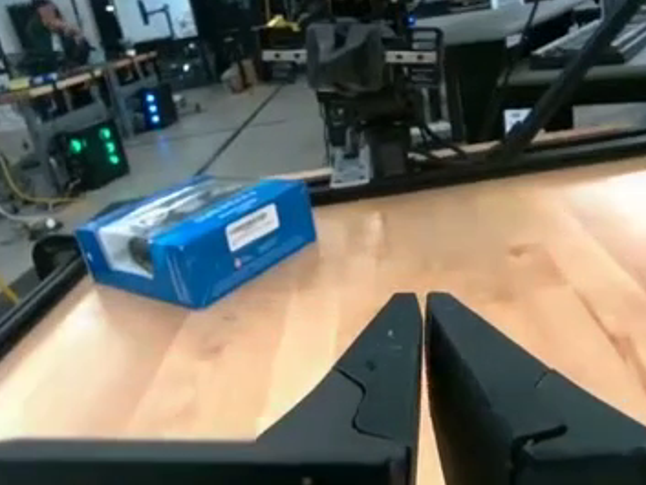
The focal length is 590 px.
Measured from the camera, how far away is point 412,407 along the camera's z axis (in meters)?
0.067

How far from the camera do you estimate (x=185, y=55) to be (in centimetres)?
550.9

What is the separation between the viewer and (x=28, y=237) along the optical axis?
3.741 metres

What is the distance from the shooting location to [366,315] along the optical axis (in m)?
0.483

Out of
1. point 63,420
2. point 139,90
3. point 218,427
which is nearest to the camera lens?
point 218,427

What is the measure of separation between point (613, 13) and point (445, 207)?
307mm

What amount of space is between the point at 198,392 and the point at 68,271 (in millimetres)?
314

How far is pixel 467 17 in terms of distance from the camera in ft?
4.380

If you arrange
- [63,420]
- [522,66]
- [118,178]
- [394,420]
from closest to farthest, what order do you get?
[394,420] < [63,420] < [522,66] < [118,178]

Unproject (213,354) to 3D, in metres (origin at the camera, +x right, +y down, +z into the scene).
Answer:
(-0.085, 0.088, 0.477)

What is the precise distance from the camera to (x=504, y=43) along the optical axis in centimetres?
97.7

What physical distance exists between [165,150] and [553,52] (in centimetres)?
455.2

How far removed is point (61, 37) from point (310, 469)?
5830 millimetres

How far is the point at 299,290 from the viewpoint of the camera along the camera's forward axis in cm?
55.1

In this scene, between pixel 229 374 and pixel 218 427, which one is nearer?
pixel 218 427

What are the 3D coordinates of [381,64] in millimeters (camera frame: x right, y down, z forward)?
(55, -165, 546)

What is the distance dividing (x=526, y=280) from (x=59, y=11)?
18.832ft

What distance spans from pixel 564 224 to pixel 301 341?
28.8 centimetres

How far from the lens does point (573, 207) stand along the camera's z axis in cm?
60.0

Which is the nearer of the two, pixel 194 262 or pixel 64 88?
pixel 194 262

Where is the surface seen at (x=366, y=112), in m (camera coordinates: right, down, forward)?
(0.054, -0.158, 0.714)

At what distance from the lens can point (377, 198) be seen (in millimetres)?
745

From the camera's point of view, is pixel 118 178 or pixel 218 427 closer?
pixel 218 427
